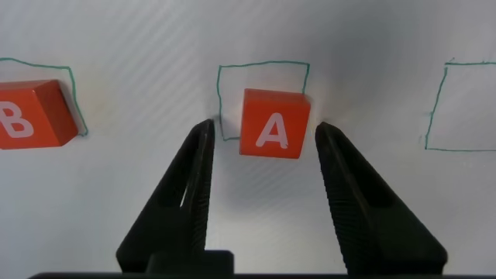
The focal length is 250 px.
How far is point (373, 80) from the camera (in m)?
0.116
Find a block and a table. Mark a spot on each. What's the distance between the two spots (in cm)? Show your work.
Block: at (274, 122), depth ≈ 10.7 cm
Table: at (116, 193), depth ≈ 14.8 cm
Offset in the image plane ≈ 9.7 cm
Depth offset = 14.8 - 10.7 = 4.1 cm
Distance = sqrt(offset in the image plane^2 + depth offset^2) = sqrt(9.7^2 + 4.1^2) = 10.5 cm
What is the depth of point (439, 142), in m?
0.133
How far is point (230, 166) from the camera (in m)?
0.138
